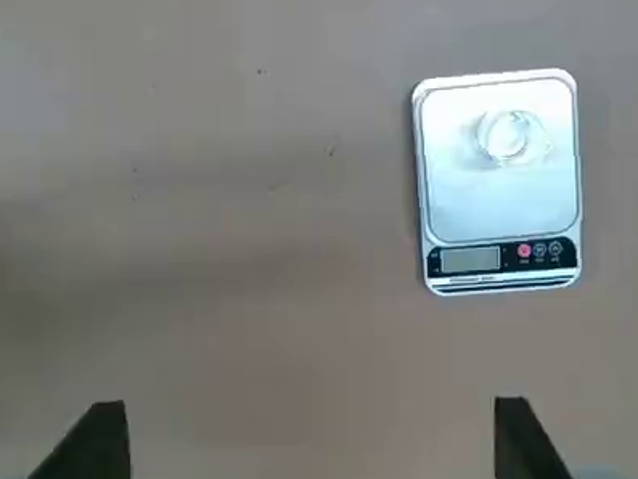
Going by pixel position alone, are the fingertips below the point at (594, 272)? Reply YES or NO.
YES.

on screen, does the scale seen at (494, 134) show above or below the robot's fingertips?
Above.

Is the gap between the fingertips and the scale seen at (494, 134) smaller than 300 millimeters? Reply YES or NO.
NO.

